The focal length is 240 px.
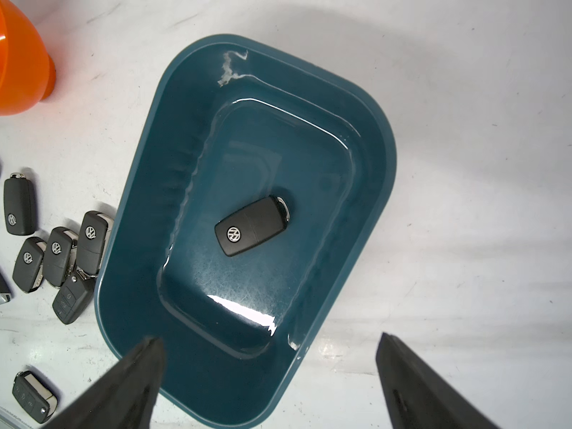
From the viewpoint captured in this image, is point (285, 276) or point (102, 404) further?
point (285, 276)

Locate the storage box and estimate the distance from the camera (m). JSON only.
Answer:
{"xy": [141, 186], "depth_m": 0.182}

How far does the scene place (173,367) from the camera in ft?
0.659

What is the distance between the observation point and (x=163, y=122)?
0.173 m

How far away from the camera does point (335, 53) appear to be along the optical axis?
0.661 ft

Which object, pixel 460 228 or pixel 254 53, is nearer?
pixel 254 53

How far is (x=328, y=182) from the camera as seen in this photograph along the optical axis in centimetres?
20.9

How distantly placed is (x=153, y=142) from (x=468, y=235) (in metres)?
0.252

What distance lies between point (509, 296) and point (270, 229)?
0.627 feet

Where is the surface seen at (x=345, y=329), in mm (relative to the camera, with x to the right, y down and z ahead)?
(53, 97, 223)

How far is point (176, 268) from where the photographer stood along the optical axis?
243mm

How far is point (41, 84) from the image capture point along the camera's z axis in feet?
0.742

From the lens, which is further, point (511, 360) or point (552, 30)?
point (511, 360)

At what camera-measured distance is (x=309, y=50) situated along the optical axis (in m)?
0.204

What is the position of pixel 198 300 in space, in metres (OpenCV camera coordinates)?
(-0.092, 0.082, 0.242)

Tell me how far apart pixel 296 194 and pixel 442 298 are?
0.144 metres

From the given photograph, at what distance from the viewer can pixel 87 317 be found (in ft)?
0.898

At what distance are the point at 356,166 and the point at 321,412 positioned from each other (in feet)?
0.718
